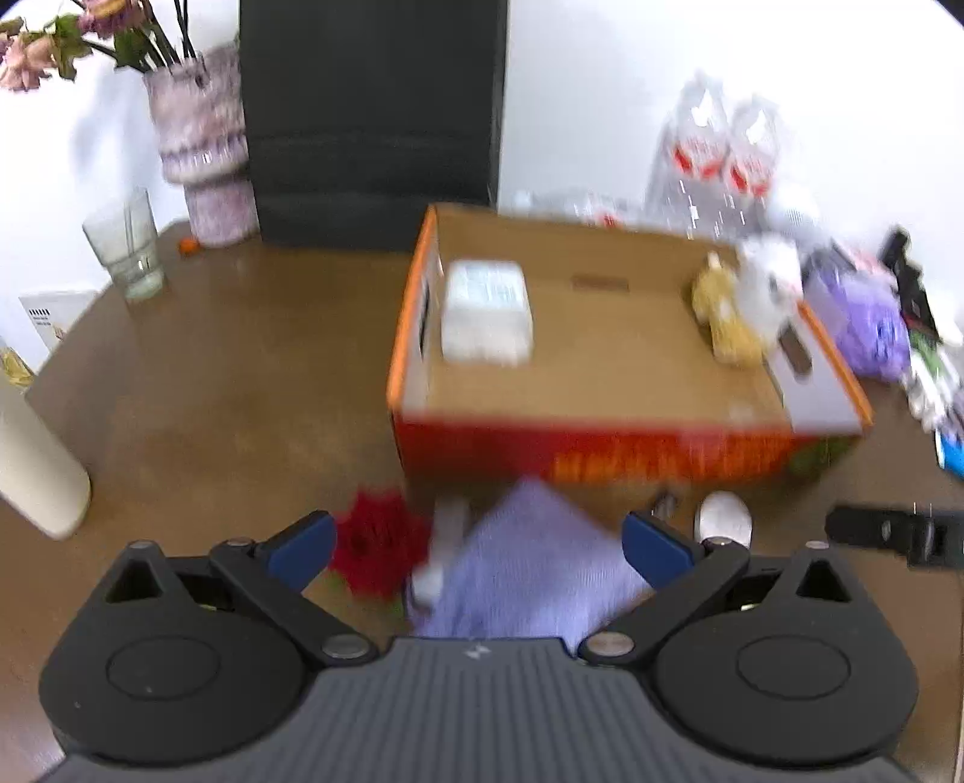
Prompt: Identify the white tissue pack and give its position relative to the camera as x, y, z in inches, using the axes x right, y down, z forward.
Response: (0.2, -2.4, 12.2)

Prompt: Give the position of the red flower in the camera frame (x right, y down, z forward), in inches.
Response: (-1.9, 2.6, 8.1)

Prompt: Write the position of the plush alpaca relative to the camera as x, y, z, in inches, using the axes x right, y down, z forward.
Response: (8.1, -3.1, 11.7)

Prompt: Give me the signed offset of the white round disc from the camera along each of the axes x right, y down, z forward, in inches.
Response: (6.0, 2.8, 9.6)

